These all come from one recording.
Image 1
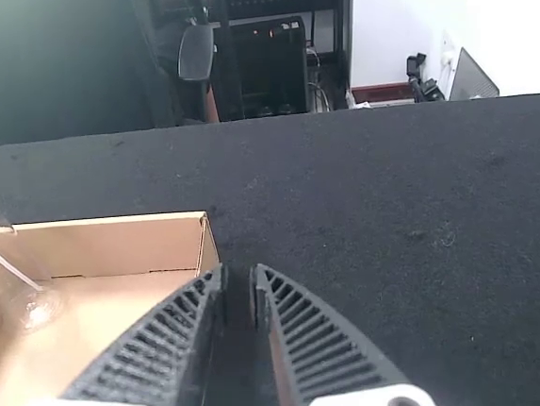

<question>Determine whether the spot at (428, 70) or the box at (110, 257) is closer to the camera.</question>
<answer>box at (110, 257)</answer>
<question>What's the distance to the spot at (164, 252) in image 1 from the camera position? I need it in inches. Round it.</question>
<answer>11</answer>
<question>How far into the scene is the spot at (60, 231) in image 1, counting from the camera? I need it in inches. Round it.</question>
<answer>10</answer>
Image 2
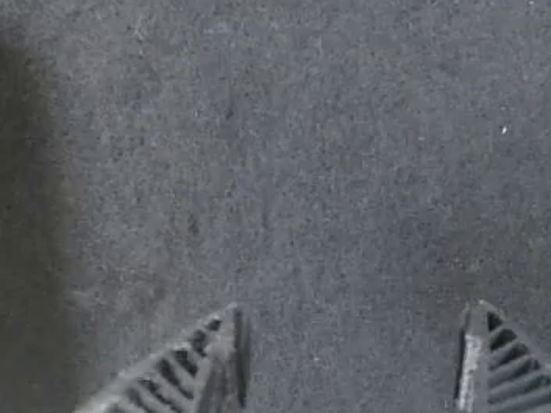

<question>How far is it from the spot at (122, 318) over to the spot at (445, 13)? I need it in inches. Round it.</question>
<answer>5</answer>
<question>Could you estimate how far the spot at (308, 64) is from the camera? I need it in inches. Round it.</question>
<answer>8</answer>
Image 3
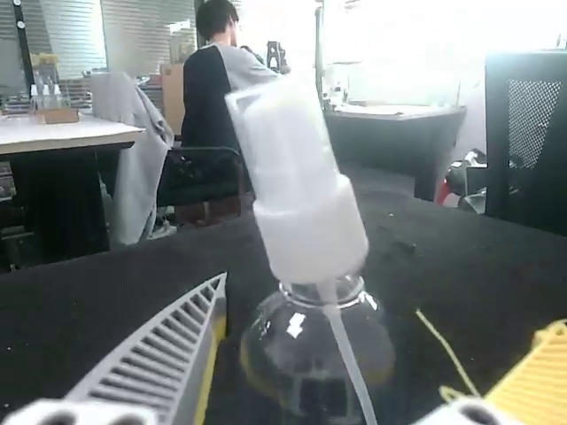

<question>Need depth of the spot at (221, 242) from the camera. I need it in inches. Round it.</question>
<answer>15</answer>
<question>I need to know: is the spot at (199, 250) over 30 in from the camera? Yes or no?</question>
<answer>no</answer>
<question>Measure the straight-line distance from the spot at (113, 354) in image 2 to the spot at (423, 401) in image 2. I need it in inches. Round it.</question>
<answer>3</answer>
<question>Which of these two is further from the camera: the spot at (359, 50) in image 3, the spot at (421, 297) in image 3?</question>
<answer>spot at (359, 50) in image 3</answer>
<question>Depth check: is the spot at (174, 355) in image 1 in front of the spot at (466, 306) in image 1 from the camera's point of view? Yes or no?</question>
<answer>yes</answer>
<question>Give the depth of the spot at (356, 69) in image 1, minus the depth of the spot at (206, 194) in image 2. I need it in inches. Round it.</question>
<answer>69</answer>
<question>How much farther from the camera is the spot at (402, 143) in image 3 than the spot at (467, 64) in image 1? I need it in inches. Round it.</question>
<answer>39</answer>
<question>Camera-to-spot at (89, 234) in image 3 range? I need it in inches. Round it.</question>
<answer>48</answer>
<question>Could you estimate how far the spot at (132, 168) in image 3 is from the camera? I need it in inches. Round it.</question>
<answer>53</answer>
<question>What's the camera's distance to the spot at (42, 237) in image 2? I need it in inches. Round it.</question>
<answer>8</answer>
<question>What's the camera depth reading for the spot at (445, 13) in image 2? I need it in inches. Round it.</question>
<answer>8</answer>
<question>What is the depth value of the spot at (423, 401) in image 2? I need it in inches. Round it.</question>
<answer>7</answer>
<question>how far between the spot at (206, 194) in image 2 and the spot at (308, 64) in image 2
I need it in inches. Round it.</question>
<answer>2</answer>
